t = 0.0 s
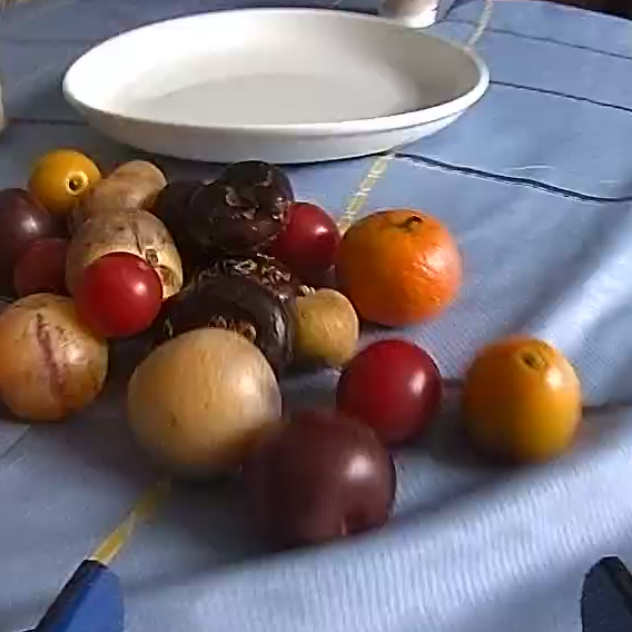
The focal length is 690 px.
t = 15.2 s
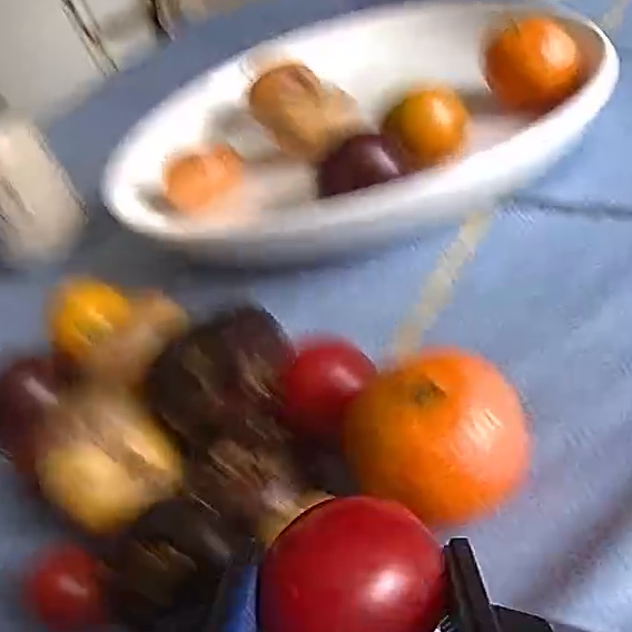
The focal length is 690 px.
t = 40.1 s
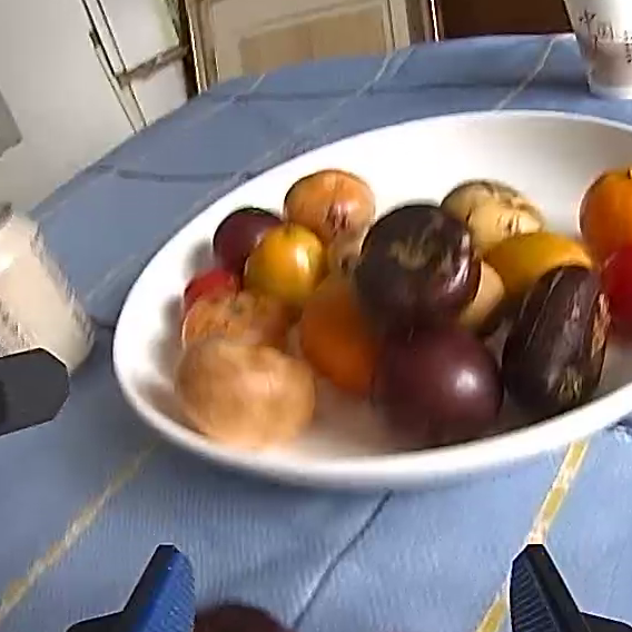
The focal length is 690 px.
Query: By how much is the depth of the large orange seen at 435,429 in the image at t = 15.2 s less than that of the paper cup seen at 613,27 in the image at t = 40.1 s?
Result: 222 mm
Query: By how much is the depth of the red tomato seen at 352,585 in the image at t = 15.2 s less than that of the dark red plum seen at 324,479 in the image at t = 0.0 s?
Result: 59 mm
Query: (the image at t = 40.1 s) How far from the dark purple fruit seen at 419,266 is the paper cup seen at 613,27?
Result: approx. 309 mm
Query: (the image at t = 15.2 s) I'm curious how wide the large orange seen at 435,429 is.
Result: approx. 44 mm
